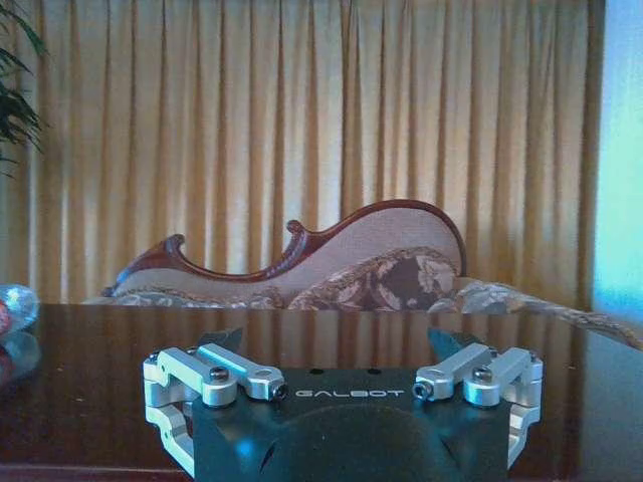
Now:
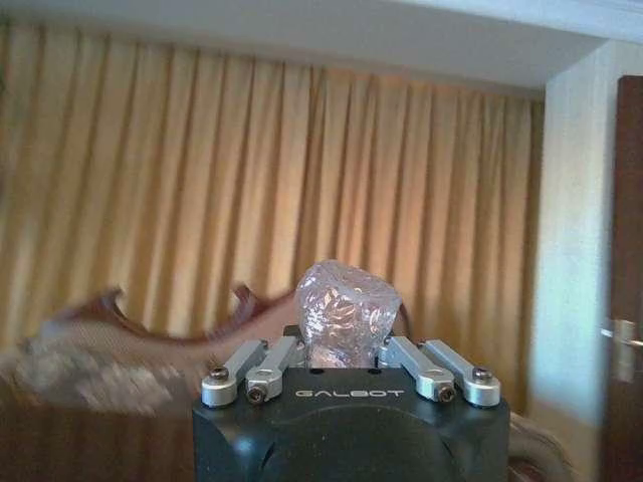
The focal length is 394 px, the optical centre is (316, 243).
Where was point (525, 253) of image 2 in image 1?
[584, 167]
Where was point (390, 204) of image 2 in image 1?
[434, 130]
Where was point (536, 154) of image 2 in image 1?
[594, 56]
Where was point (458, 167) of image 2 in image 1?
[505, 82]
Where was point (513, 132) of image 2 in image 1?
[567, 34]
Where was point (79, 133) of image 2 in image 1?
[121, 92]
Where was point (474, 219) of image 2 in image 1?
[525, 136]
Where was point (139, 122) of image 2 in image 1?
[175, 74]
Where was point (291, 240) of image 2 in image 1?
[337, 176]
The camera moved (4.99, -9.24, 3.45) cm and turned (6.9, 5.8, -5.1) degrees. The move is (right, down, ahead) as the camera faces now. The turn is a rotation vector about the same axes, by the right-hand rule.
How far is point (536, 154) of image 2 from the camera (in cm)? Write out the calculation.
In image 1: (594, 56)
Lens distortion: small
With the camera's turn undone = (594, 56) rotated by (-6.9, -5.8, 5.1) degrees = (540, 141)
Parallax in y = 141 - 154 = -13 px
Pixels from centre = 141 - 243 = -102 px
Depth = (focal length × move down - pixels from centre × move ahead) / parallax = (394 × (-9.24) - (-102) × 3.45) / (-13) = (-3640.56 - (-351.9)) / (-13) = -3288.66 / (-13) = 253.0 cm
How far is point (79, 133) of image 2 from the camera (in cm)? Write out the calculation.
In image 1: (121, 92)
Lens distortion: small
With the camera's turn undone = (121, 92) rotated by (-6.9, -5.8, 5.1) degrees = (91, 119)
Parallax in y = 119 - 133 = -14 px
Pixels from centre = 119 - 243 = -124 px
Depth = (focal length × move down - pixels from centre × move ahead) / parallax = (394 × (-9.24) - (-124) × 3.45) / (-14) = (-3640.56 - (-427.8)) / (-14) = -3212.76 / (-14) = 229.5 cm
